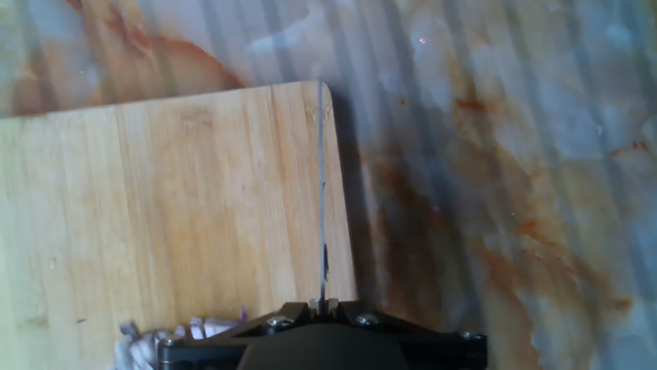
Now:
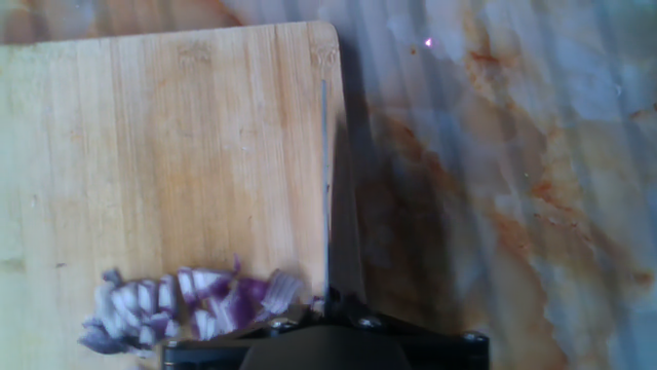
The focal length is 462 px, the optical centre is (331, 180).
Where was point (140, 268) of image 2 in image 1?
[154, 321]
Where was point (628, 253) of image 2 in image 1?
[609, 283]
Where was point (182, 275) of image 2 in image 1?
[193, 327]
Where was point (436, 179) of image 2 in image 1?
[428, 221]
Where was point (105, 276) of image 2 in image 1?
[122, 329]
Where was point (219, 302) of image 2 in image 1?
hidden
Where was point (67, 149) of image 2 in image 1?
[81, 213]
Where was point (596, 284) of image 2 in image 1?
[580, 313]
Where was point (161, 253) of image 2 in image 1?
[174, 305]
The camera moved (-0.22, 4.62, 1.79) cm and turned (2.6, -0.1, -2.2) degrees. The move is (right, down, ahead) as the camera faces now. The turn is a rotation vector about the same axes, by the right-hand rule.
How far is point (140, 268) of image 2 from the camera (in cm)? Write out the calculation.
Match in image 1: (154, 321)
Lens distortion: small
With the camera's turn undone = (154, 321) rotated by (-2.6, 0.1, 2.2) degrees = (147, 337)
Parallax in y = 337 − 268 = 69 px
Pixels from centre = 337 − 180 = 157 px
Depth = (focal length × move down − pixels from centre × move ahead) ÷ parallax = (462 × 4.62 − 157 × 1.79) ÷ 69 = (2134.44 − 281.03) ÷ 69 = 1853.41 ÷ 69 = 26.9 cm
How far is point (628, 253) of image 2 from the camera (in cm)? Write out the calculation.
Match in image 1: (609, 283)
Lens distortion: small
With the camera's turn undone = (609, 283) rotated by (-2.6, 0.1, 2.2) degrees = (609, 316)
Parallax in y = 316 − 253 = 63 px
Pixels from centre = 316 − 180 = 136 px
Depth = (focal length × move down − pixels from centre × move ahead) ÷ parallax = (462 × 4.62 − 136 × 1.79) ÷ 63 = (2134.44 − 243.44) ÷ 63 = 1891 ÷ 63 = 30.0 cm
